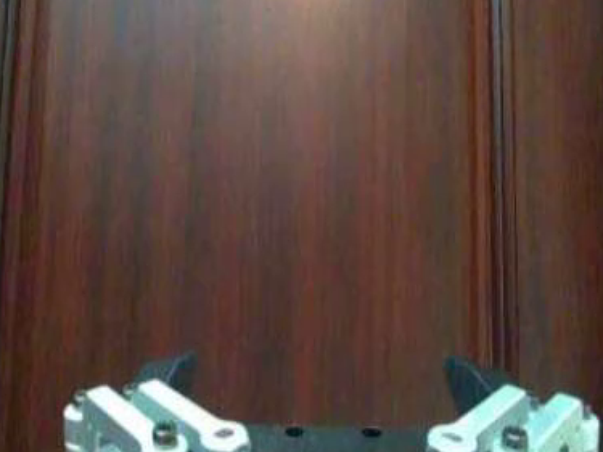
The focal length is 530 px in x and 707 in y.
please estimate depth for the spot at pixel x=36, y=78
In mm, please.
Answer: 427 mm
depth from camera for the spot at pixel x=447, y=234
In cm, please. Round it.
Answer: 45 cm
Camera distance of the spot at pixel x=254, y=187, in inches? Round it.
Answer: 17 in
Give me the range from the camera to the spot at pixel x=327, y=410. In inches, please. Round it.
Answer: 17 in
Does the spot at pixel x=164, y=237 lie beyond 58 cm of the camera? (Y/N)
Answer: N
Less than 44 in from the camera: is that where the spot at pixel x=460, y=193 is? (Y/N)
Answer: Y
